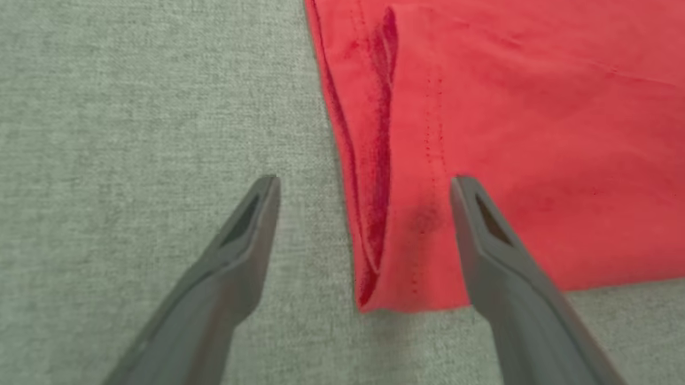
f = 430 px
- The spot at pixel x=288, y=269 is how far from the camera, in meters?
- 0.112 m.
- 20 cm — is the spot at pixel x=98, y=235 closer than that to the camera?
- Yes.
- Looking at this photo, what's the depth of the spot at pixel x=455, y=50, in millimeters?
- 151 mm.
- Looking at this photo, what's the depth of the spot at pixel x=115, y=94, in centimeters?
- 11.6 cm.
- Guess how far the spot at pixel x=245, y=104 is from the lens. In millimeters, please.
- 124 mm.
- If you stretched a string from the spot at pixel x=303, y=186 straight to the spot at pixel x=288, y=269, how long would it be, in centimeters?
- 2.3 cm.
